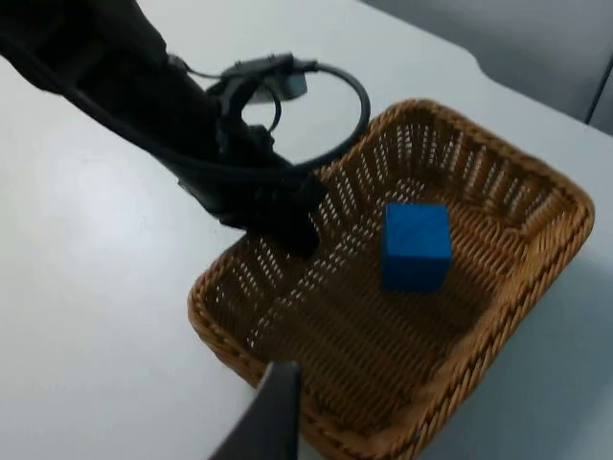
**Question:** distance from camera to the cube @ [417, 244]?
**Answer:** Approximately 477 millimeters.

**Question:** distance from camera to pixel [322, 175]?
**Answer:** Approximately 514 millimeters.

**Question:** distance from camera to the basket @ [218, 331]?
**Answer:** Approximately 428 millimeters.

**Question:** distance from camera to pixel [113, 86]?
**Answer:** Approximately 331 millimeters.

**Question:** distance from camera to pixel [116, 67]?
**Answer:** Approximately 328 millimeters.

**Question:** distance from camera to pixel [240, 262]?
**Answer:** Approximately 469 millimeters.

